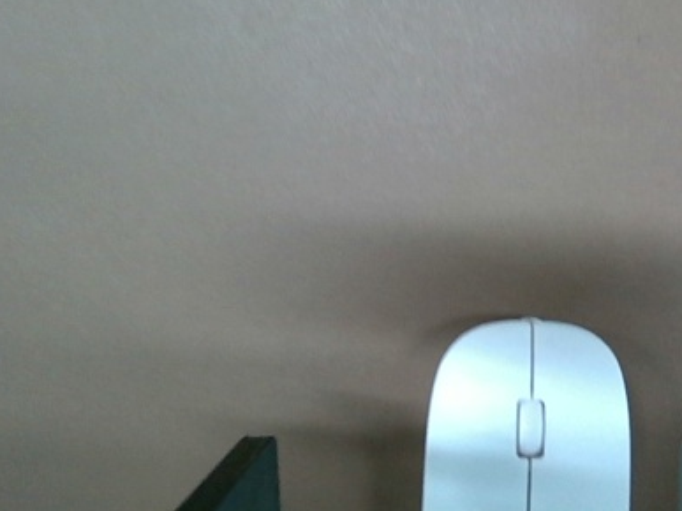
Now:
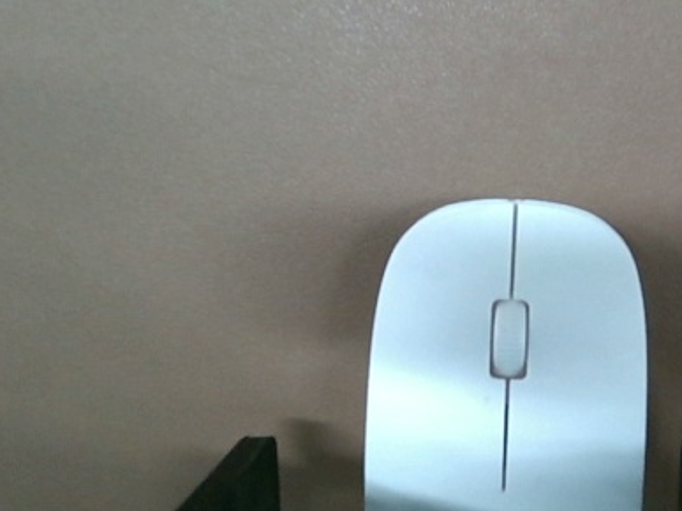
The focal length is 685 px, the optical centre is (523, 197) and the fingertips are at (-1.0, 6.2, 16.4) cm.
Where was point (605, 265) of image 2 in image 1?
[600, 373]
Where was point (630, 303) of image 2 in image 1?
[618, 401]
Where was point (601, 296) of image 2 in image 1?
[598, 396]
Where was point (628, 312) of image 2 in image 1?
[617, 408]
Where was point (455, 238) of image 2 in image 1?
[489, 352]
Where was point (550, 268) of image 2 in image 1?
[560, 375]
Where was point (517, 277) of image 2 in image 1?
[535, 382]
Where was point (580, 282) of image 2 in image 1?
[582, 385]
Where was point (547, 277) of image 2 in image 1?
[557, 382]
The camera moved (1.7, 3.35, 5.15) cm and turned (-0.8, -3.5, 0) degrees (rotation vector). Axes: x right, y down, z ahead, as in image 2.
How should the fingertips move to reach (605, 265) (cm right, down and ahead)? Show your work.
Same point in image 1: (600, 373)
Lens distortion: small
Corrected for the turn = (600, 373) rotated by (0.8, 3.5, 0) degrees = (642, 364)
Parallax in y = 364 − 265 = 99 px
Pixels from centre = 364 − 197 = 167 px
Depth = (focal length × move down − pixels from centre × move ahead) / parallax = (685 × 3.35 − 167 × 5.15) / 99 = (2294.75 − 860.05) / 99 = 1434.7 / 99 = 14.5 cm
Right of the camera = (x − centre x) × depth / focal length = (605 − 523) × 14.5 / 685 = 1.7 cm
Down from the camera = (y − centre y) × depth / focal length = (265 − 197) × 14.5 / 685 = 1.4 cm
From the fingertips = (right, down, depth) − fingertips = (1.7, 1.4, 14.5) − (-1.0, 6.2, 16.4) = (2.7, -4.8, -1.9) cm
Would closing now pinch that exact spot? no
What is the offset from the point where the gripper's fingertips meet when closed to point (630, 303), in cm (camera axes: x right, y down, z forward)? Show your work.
Same point in image 1: (618, 401)
Lens distortion: small
Corrected for the turn = (618, 401) rotated by (0.8, 3.5, 0) degrees = (661, 393)
Parallax in y = 393 − 303 = 90 px
Pixels from centre = 393 − 197 = 196 px
Depth = (focal length × move down − pixels from centre × move ahead) / parallax = (685 × 3.35 − 196 × 5.15) / 90 = (2294.75 − 1009.4) / 90 = 1285.35 / 90 = 14.3 cm
Right of the camera = (x − centre x) × depth / focal length = (630 − 523) × 14.3 / 685 = 2.2 cm
Down from the camera = (y − centre y) × depth / focal length = (303 − 197) × 14.3 / 685 = 2.2 cm
From the fingertips = (right, down, depth) − fingertips = (2.2, 2.2, 14.3) − (-1.0, 6.2, 16.4) = (3.2, -4.0, -2.1) cm
Would closing now pinch that exact spot? no
